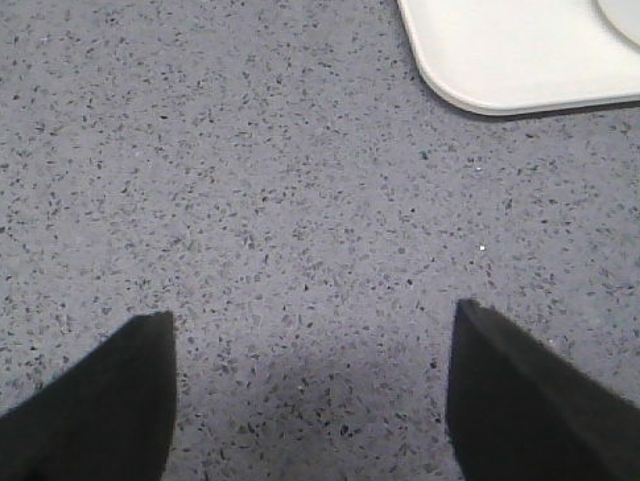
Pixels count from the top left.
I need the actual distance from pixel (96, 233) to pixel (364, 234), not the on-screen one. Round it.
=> Approximately 11 centimetres.
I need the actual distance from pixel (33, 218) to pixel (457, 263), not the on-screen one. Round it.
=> Approximately 17 centimetres.
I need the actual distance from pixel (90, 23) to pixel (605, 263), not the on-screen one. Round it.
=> Approximately 25 centimetres.
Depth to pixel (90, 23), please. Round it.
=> 30 centimetres.
